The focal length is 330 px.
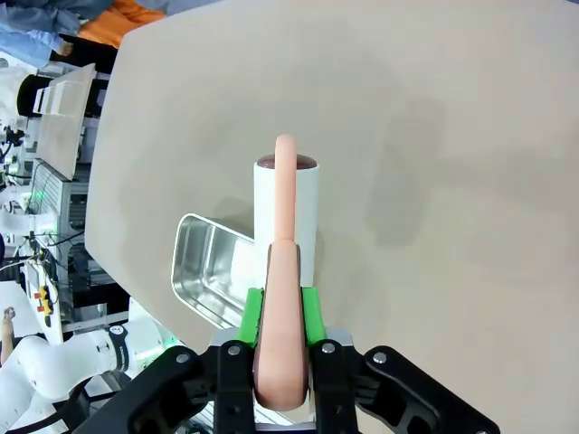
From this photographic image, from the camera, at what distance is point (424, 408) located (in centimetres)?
8.7

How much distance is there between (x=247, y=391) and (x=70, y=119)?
1.86 metres

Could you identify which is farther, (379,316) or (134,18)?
(134,18)

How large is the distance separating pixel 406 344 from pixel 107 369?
0.71 metres

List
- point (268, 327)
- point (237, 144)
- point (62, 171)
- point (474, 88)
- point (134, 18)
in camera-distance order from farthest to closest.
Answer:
point (62, 171), point (134, 18), point (237, 144), point (474, 88), point (268, 327)

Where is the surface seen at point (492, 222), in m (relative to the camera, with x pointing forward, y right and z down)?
(0.267, 0.188, 0.001)

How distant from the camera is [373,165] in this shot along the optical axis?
1.096 feet

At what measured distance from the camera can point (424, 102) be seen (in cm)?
29.9

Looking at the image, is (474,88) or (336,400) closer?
(336,400)

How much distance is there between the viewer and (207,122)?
1.561 feet

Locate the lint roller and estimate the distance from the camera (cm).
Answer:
(285, 212), 18.4 cm

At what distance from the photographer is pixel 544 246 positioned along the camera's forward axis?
238 mm

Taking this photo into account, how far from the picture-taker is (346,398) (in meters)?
0.09

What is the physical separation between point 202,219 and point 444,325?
306mm

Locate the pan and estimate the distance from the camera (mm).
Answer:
(206, 266), 473 mm

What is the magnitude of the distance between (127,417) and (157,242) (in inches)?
20.25

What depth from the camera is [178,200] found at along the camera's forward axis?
517 millimetres

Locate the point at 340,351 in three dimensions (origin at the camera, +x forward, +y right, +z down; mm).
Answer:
(112, 18, 47)

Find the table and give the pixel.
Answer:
[424, 108]

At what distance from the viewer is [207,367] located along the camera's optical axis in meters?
0.11
